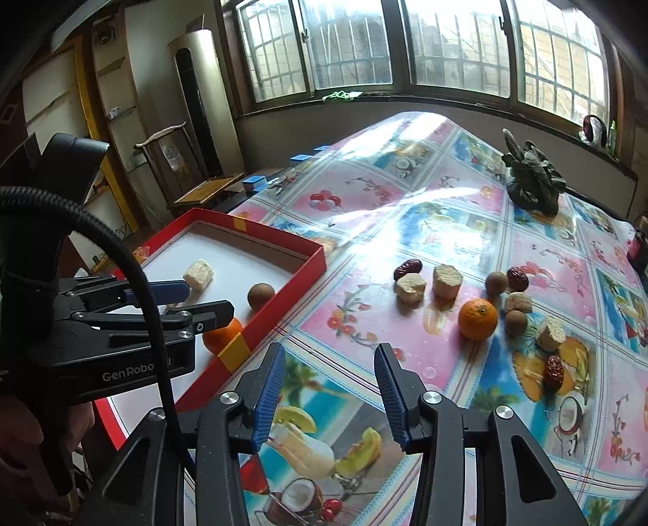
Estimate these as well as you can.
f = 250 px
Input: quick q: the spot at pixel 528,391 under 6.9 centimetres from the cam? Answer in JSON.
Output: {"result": false}
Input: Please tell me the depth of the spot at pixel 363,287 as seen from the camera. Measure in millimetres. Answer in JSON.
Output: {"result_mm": 233}
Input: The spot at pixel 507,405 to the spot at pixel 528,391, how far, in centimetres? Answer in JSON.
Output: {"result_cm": 2.4}
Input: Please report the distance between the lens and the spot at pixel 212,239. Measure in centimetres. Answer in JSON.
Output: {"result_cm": 32.4}
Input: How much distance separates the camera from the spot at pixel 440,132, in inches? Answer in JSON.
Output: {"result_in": 16.4}
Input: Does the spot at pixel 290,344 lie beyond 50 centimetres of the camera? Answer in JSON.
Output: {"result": false}
